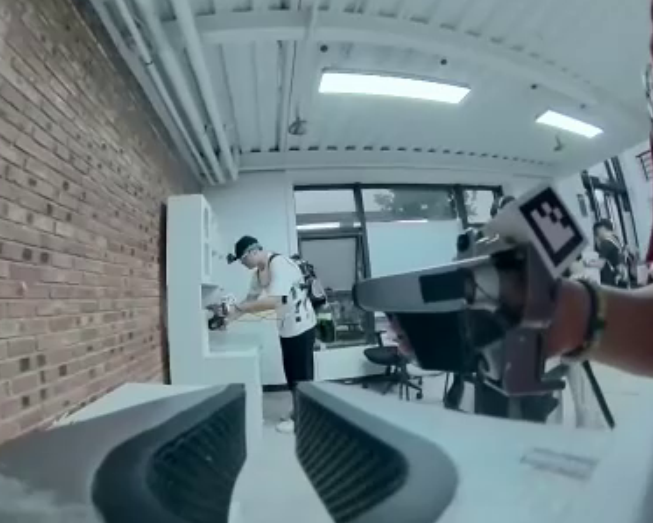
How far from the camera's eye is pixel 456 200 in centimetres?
383.0

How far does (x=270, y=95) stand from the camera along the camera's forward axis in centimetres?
206.2

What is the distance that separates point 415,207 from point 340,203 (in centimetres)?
108.4

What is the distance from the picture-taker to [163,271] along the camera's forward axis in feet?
5.39

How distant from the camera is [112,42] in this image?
83.1cm

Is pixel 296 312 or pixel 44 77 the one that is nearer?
pixel 44 77

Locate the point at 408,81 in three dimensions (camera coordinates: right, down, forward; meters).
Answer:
(0.610, -1.197, 1.605)

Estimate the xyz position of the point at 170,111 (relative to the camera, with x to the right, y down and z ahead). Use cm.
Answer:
(-105.7, -108.9, 148.6)

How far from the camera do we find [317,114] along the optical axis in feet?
7.96

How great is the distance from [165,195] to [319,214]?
2.07 m

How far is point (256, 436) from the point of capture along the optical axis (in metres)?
1.65

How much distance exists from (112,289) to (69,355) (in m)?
0.42

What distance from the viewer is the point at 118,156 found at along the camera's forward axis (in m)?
1.02

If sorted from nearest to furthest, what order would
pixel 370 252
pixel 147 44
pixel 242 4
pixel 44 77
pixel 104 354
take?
1. pixel 44 77
2. pixel 104 354
3. pixel 147 44
4. pixel 242 4
5. pixel 370 252

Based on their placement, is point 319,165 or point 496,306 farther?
point 319,165

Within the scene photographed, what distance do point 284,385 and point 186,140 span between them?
2.76m

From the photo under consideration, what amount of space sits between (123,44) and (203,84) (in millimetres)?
549

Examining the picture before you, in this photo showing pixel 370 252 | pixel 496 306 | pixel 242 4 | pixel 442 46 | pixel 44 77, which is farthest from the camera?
pixel 370 252

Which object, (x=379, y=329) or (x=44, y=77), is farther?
(x=379, y=329)

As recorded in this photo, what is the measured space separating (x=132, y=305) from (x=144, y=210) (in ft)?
1.99

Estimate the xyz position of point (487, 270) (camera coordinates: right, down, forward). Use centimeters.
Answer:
(11.3, 0.7, 18.1)

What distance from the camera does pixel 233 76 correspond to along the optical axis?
5.716 feet

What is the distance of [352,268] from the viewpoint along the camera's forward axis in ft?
11.53
